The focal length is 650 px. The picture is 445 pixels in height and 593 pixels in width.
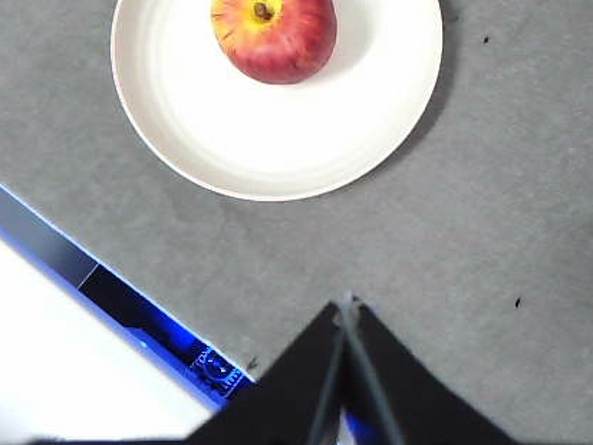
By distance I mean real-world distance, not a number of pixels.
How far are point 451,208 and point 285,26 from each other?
5.75 inches

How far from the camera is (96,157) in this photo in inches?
16.46

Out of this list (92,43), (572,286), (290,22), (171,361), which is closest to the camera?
(290,22)

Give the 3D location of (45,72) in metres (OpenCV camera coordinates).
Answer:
(-0.160, -0.097, 0.429)

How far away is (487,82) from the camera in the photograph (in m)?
0.394

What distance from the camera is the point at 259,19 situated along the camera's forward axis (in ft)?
1.167

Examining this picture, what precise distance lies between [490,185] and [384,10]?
0.128m

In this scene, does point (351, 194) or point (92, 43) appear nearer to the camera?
point (351, 194)

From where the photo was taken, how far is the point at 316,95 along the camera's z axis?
398 mm

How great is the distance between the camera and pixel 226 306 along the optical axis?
15.68 inches

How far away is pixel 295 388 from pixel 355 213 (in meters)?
0.306

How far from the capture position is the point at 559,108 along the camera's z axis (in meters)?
0.386

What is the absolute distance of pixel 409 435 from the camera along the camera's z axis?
81mm

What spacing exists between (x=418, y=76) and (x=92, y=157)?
8.23 inches

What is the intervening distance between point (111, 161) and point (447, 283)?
22.2 centimetres

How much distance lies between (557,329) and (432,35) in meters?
0.191

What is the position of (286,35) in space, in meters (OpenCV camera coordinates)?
(-0.006, -0.103, 0.353)

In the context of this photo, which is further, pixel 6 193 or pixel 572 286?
pixel 6 193

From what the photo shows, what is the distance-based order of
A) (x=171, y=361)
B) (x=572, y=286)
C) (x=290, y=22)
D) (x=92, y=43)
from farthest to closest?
1. (x=92, y=43)
2. (x=171, y=361)
3. (x=572, y=286)
4. (x=290, y=22)

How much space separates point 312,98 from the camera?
0.398m

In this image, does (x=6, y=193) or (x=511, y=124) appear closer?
(x=511, y=124)

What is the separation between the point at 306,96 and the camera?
1.309ft

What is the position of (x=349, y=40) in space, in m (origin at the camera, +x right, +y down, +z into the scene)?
(0.033, -0.114, 0.401)
